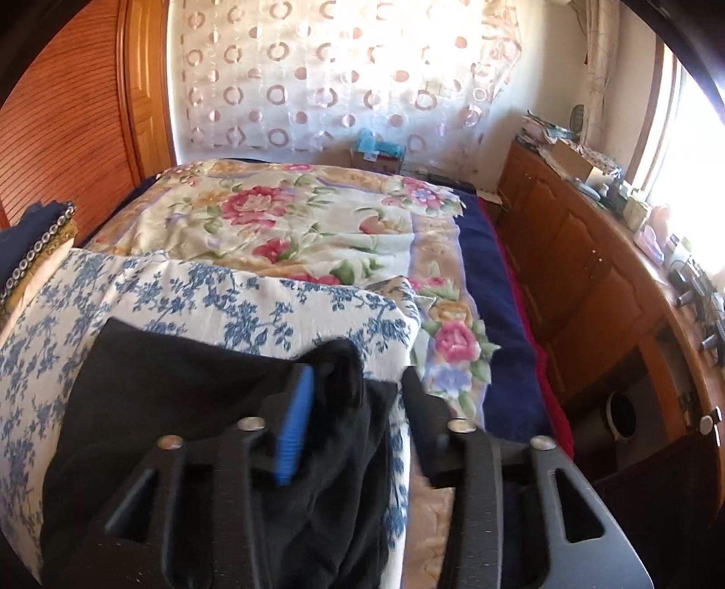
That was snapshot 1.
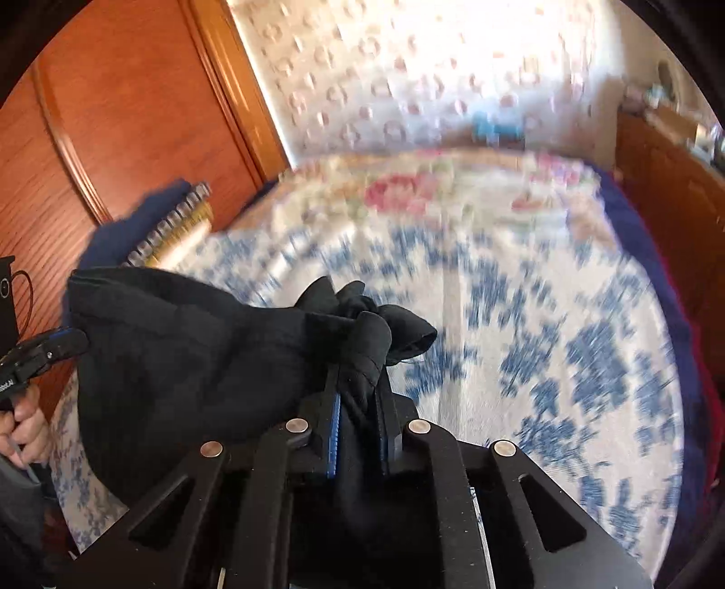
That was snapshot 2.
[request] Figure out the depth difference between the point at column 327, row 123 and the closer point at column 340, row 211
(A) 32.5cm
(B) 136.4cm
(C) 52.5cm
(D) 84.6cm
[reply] D
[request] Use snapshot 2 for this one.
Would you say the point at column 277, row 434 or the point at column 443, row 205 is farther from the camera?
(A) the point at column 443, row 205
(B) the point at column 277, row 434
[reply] A
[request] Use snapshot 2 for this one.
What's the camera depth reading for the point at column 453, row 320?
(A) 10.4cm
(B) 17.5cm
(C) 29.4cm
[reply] B
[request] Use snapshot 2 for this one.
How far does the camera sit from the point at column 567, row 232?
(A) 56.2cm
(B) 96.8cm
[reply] A
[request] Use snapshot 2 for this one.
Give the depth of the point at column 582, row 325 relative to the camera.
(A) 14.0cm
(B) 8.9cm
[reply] A
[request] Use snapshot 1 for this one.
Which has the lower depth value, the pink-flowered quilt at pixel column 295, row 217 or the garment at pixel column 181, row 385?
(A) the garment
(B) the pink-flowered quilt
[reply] A
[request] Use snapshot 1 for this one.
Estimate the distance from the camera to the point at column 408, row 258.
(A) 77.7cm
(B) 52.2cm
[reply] A
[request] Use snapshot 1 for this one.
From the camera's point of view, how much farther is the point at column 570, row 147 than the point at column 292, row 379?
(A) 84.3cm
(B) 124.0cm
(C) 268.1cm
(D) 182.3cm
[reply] A
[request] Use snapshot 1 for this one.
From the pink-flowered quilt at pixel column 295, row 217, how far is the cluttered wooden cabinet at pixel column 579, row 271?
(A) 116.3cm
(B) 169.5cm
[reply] A
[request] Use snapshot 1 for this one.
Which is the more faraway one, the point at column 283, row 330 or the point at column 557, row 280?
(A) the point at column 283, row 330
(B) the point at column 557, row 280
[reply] B
